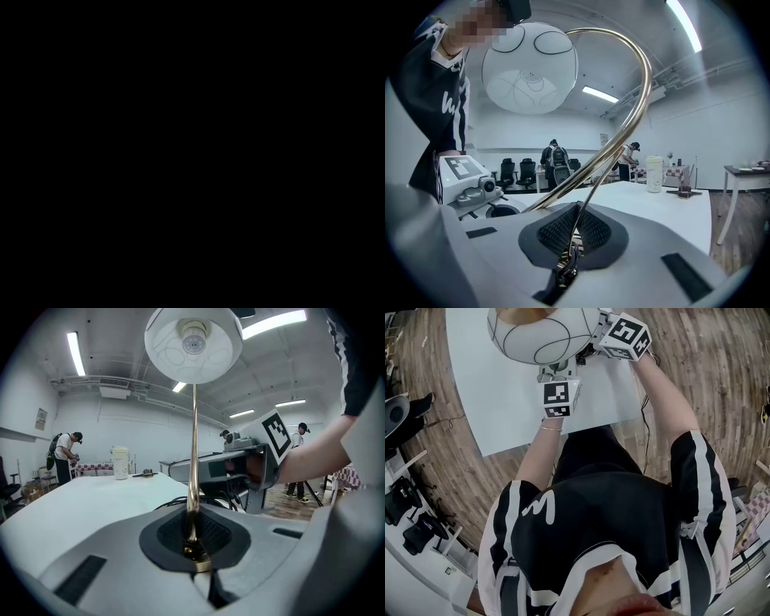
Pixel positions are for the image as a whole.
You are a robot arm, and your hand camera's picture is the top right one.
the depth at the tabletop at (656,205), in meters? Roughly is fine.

0.25m

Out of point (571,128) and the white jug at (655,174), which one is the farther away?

Point (571,128)

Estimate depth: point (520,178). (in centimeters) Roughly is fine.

258cm

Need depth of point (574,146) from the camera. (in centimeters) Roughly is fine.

340cm

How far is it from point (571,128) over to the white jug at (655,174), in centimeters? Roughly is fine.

331cm

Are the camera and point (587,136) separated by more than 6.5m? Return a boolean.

False

